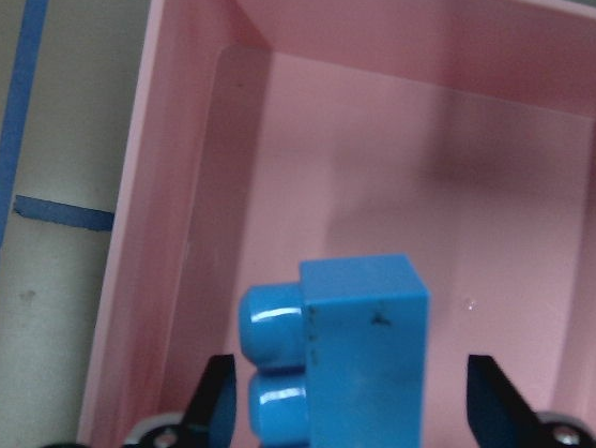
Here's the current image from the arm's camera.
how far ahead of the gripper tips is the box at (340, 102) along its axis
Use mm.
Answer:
109mm
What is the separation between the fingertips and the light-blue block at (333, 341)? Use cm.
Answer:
1.2cm
